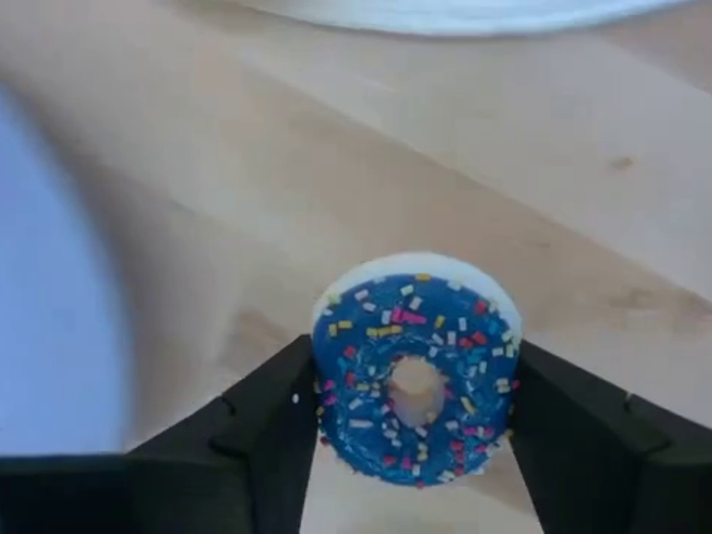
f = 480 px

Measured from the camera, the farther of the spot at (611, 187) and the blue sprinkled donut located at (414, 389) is the spot at (611, 187).
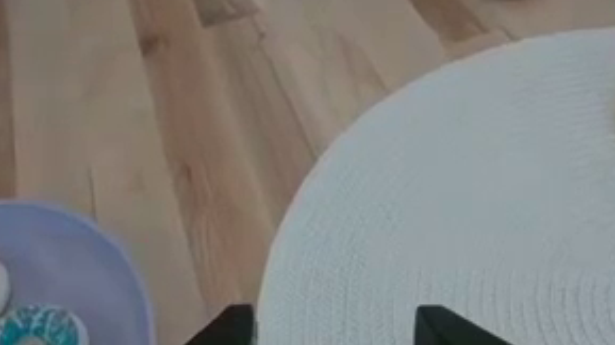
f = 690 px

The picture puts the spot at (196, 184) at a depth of 37 cm.
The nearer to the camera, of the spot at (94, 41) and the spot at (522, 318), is the spot at (522, 318).
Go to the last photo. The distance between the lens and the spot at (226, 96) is 42 cm.
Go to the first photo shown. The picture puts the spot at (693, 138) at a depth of 12 cm.
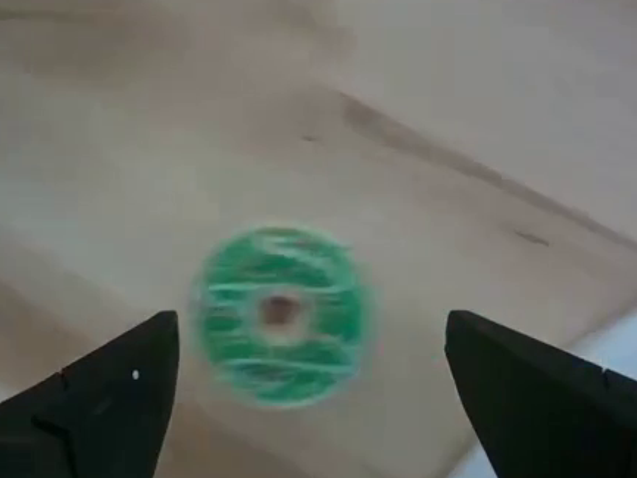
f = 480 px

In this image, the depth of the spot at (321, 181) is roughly 15 cm.
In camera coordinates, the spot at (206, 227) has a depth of 15 cm.
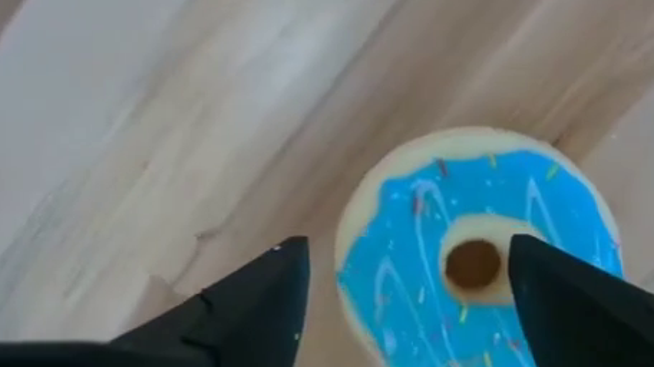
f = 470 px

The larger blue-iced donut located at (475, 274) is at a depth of 13 cm.
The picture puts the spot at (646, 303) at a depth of 7 cm.
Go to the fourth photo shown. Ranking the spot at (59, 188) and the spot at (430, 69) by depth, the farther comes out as the spot at (59, 188).
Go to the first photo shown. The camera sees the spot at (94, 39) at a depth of 13 cm.
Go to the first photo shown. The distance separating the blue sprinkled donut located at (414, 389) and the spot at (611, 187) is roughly 8 cm.
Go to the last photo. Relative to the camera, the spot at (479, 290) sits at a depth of 13 cm.
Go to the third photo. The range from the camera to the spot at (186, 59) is 16 cm.
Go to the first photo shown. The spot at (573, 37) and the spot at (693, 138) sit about 4 cm from each other.
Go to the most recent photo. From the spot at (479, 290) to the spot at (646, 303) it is 6 cm.
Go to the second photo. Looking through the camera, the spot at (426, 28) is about 44 cm away.
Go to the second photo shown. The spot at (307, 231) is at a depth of 34 cm.
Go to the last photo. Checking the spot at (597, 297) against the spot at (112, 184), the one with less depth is the spot at (597, 297).
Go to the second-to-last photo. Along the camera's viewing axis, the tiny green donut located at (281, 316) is 13 cm out.
